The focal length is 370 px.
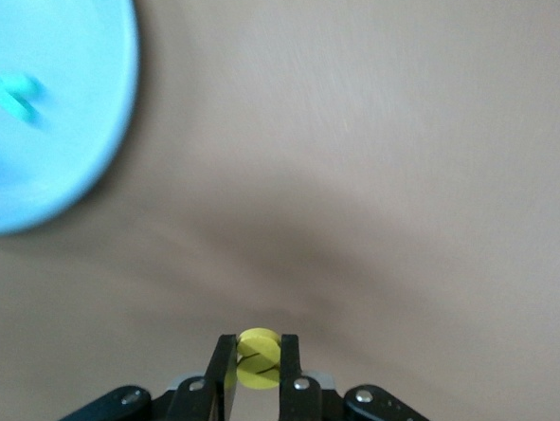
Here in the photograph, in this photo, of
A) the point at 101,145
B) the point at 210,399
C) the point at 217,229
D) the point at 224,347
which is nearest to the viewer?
the point at 210,399

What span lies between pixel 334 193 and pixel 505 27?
4.86 inches

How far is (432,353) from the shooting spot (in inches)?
8.77

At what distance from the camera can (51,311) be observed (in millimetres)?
230

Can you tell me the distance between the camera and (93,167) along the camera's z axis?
7.59 inches

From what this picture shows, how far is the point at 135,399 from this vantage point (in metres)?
0.107

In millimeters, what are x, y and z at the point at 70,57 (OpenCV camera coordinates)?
(-112, -82, 197)

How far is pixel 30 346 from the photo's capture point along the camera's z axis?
0.772 feet

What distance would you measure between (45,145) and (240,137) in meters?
0.109

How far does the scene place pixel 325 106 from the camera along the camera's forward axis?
0.663ft

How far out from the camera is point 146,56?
0.661ft

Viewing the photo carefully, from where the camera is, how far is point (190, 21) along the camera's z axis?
19.8cm

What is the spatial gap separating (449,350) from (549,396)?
0.069 m

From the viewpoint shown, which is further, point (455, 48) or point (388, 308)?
point (388, 308)

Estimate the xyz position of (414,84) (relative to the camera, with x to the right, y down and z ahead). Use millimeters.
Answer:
(72, -68, 198)

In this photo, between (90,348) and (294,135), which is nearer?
(294,135)

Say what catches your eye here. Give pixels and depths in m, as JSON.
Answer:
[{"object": "blue plate", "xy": [61, 129], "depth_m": 0.202}]

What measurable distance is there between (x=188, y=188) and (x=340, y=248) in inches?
3.76
